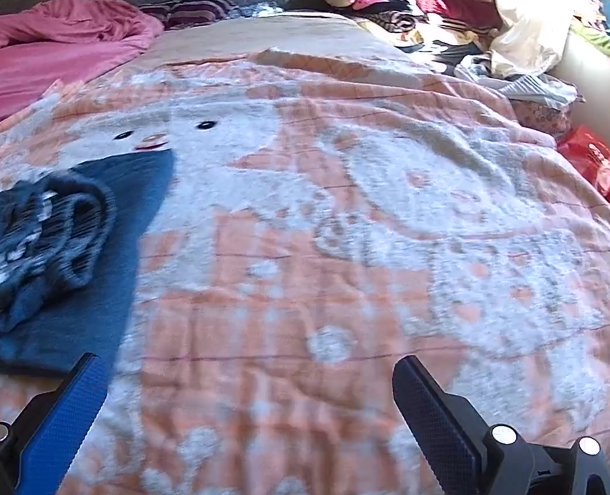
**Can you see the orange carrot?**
no

